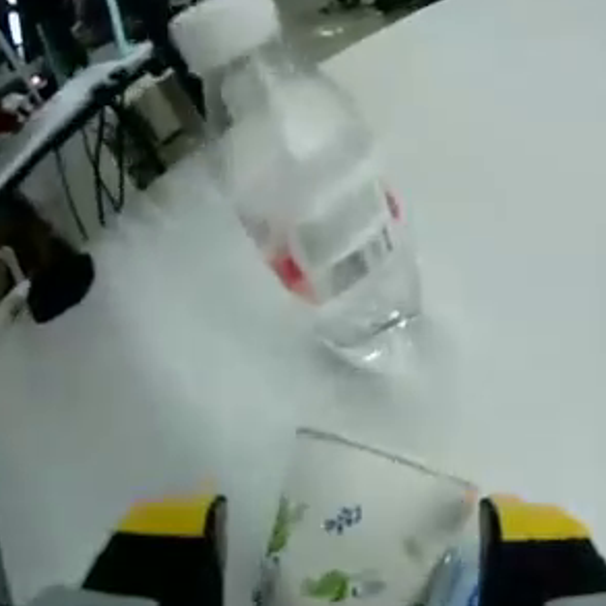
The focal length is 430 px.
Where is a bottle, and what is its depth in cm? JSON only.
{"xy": [294, 147], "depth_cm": 12.6}
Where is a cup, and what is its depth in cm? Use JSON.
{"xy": [367, 520], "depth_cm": 11.3}
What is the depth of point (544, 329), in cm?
19.9
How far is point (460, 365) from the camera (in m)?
0.204
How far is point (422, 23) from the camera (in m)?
0.536
